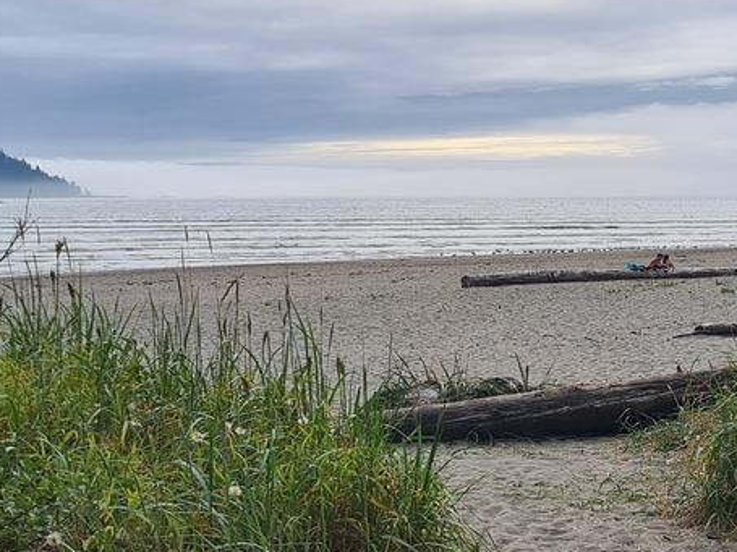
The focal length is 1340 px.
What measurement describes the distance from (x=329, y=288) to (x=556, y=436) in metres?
17.1

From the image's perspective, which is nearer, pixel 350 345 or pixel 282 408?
pixel 282 408

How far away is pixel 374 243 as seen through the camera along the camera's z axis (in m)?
52.3

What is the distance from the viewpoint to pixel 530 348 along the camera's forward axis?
1548cm

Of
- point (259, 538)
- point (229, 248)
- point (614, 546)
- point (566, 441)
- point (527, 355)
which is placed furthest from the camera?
point (229, 248)

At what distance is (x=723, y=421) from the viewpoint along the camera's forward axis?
7.26 m

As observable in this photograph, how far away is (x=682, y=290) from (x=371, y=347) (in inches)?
315

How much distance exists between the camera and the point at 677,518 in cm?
696

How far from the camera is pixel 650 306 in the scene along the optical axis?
779 inches

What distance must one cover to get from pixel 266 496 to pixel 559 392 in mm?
4708

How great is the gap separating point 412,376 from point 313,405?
4.01 meters

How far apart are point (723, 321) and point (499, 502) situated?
1034cm

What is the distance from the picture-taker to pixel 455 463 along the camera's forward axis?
8.80 meters

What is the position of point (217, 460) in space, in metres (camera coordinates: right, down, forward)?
(-0.63, 0.80, 5.99)

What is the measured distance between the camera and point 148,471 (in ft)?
20.2

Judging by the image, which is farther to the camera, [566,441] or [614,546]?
[566,441]

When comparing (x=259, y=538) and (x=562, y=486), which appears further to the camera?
(x=562, y=486)

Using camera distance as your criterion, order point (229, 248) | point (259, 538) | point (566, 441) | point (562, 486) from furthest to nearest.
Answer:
point (229, 248) > point (566, 441) > point (562, 486) > point (259, 538)

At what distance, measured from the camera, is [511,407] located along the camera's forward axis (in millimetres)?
9586

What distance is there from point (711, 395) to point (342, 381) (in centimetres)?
365

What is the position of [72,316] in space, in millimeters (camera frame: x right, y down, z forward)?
(-1740, 238, 8362)

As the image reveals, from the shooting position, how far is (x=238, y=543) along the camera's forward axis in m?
4.96

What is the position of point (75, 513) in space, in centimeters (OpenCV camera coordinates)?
(-115, 95, 562)
